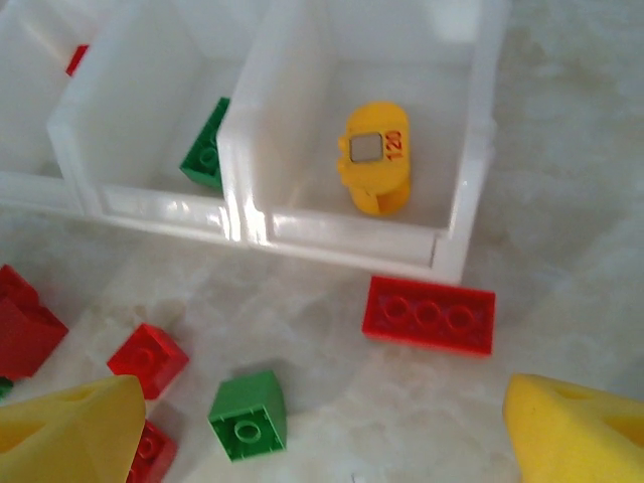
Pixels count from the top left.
(1) Does nudging the red lego near (410, 312) on its left side, as the camera sees it, move it closer or farther, relative to the green brick near (247, 418)?
Solution: Farther
(2) Swiping on a touchscreen showing this image from the long red block near (32, 331) straight over to the red lego near (410, 312), would the swipe go left or right?
Solution: Right
(3) Seen from the camera, does reaching the green brick near (247, 418) from its right put the hand between the long red block near (32, 331) and the green brick near (247, 418)?
Solution: No
(4) If this photo were rotated 180 degrees, which would then sit nearer the top edge, the red lego near (410, 312) or the green brick near (247, 418)?
Solution: The green brick
